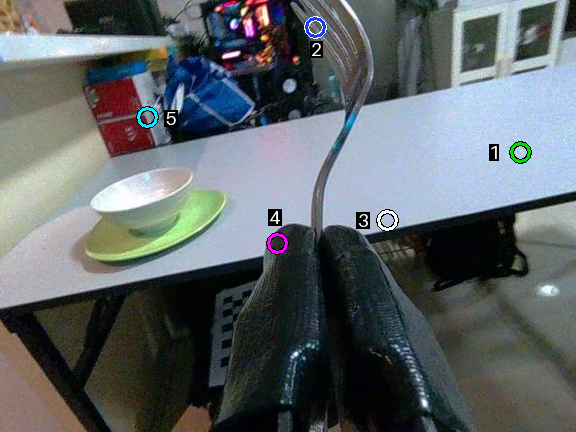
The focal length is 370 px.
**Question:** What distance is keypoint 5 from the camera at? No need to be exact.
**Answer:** Approximately 104 cm

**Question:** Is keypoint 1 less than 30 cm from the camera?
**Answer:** No

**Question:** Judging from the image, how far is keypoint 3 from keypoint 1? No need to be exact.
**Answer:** Approximately 25 cm

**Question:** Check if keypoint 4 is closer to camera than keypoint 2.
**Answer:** Yes

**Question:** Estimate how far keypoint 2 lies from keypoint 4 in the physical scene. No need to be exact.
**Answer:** Approximately 7 cm

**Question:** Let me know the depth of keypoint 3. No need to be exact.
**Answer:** Approximately 44 cm

